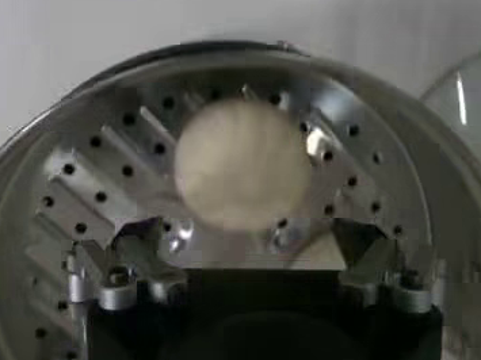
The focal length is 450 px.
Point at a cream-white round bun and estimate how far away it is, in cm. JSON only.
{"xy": [243, 164], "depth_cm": 22.5}
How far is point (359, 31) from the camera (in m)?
0.412
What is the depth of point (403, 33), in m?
0.419
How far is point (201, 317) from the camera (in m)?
0.139
